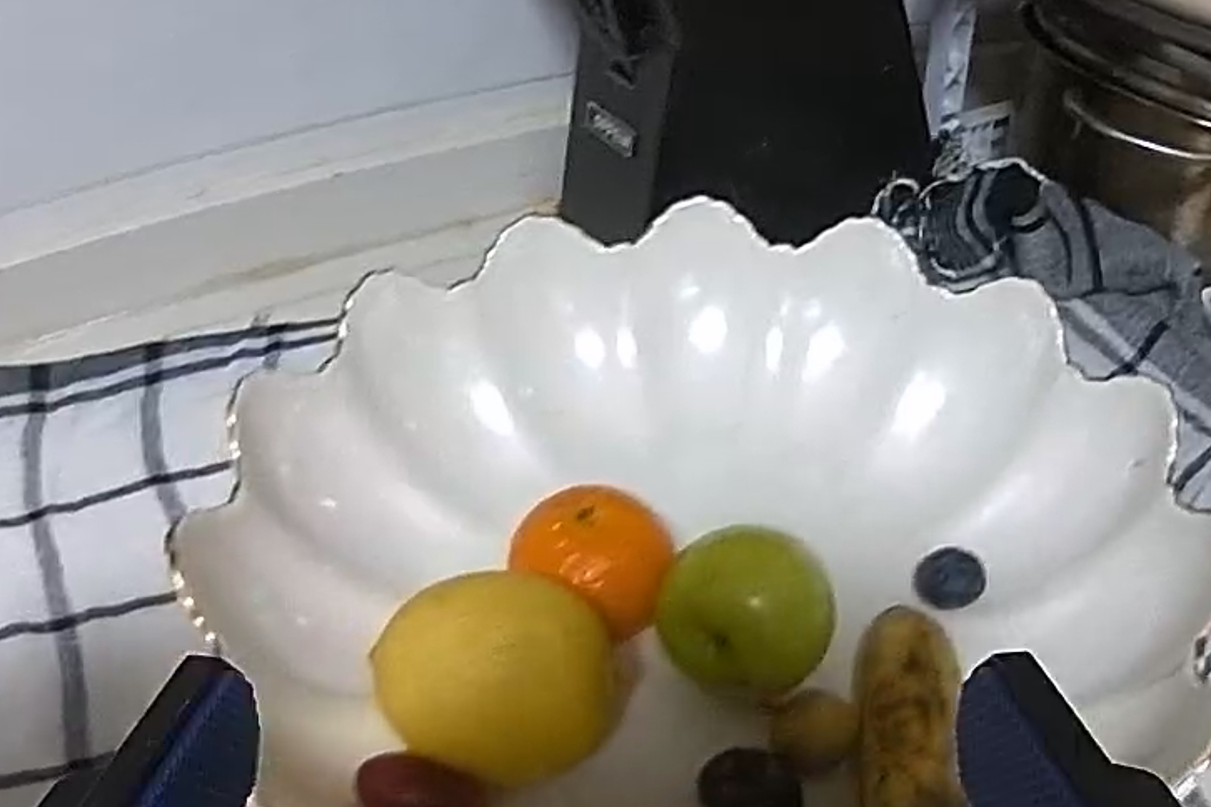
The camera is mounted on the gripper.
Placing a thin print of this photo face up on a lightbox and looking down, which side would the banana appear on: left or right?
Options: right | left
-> right
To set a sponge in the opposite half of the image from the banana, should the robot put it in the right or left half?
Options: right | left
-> left
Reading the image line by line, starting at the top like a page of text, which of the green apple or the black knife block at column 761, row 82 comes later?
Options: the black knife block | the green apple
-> the green apple
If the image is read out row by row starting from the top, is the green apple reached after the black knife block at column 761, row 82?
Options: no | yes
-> yes
